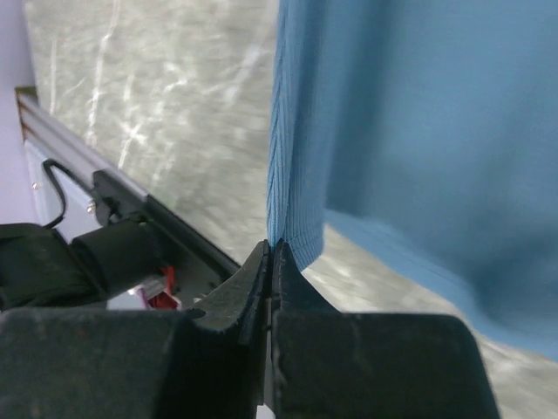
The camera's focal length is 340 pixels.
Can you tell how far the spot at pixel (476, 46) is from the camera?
It's 132 millimetres away.
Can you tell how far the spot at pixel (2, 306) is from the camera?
It's 213 millimetres away.
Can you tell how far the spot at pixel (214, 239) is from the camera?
It's 287 millimetres away.
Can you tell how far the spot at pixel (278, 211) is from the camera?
It's 147 millimetres away.
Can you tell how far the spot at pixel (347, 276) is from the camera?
It's 214 millimetres away.
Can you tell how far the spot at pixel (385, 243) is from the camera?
It's 186 millimetres away.
